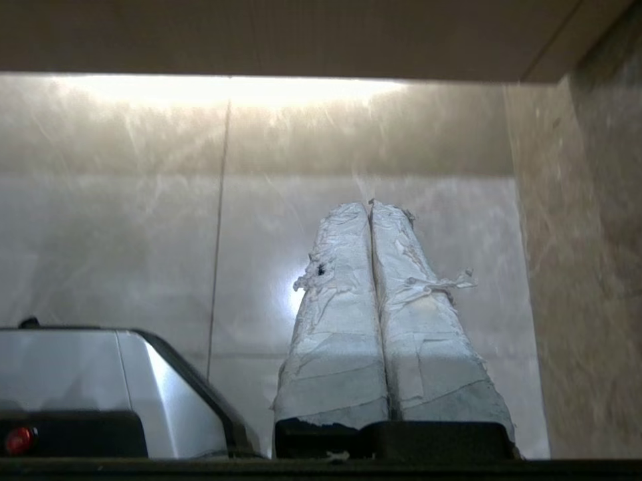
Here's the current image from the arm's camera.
The range from the camera to the dark marble wall at (636, 234) is 51 cm.
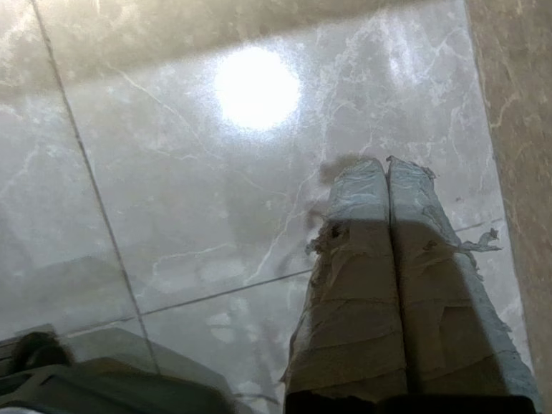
The range from the camera to the pale floor tiles at (185, 178) is 66 cm.
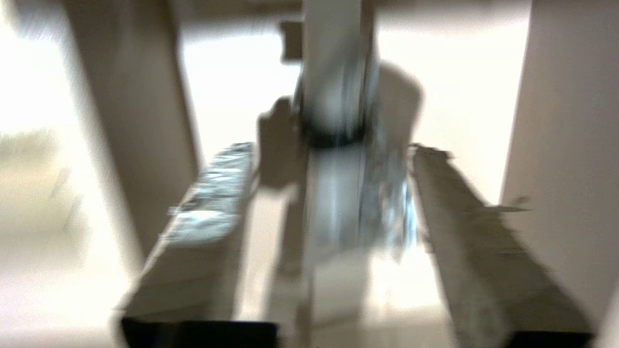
The range from the camera to point (525, 137) is 26 cm.
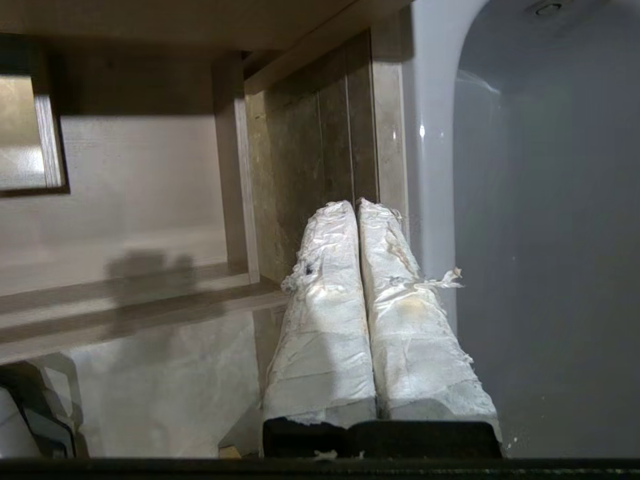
The range from the camera to point (390, 111) is 57 cm.
